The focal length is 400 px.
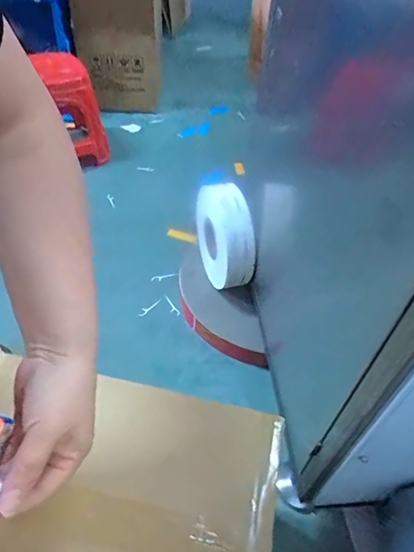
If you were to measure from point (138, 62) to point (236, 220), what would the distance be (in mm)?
1241

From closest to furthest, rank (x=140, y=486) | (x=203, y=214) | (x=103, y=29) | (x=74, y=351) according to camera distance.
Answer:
(x=74, y=351), (x=140, y=486), (x=203, y=214), (x=103, y=29)

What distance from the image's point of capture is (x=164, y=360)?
946 mm

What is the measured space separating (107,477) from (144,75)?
1.654m

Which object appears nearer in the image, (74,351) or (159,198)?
(74,351)

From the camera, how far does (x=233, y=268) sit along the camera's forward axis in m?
0.834

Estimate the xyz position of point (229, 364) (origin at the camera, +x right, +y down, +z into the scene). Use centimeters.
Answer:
(5.1, 19.9, 90.0)

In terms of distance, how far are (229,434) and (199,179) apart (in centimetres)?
139.8

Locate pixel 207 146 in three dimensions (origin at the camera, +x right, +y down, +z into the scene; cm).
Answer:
(0.4, -55.6, 172.0)

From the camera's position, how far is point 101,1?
5.572 ft

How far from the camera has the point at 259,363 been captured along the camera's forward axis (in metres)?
0.851

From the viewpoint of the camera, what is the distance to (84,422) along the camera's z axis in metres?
0.297

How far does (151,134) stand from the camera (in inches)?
70.54

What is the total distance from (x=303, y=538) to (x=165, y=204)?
1.400 m

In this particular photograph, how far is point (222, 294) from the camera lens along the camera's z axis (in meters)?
0.946

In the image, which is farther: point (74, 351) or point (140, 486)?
point (140, 486)

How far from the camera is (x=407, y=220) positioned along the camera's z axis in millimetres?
522

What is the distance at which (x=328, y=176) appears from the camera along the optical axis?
2.730 feet

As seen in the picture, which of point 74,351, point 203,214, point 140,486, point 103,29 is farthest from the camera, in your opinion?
point 103,29

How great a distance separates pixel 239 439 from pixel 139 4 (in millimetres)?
1793

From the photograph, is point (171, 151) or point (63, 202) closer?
point (63, 202)

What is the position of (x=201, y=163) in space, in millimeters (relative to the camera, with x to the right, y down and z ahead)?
(-23, -485, 1723)

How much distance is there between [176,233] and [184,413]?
809 millimetres
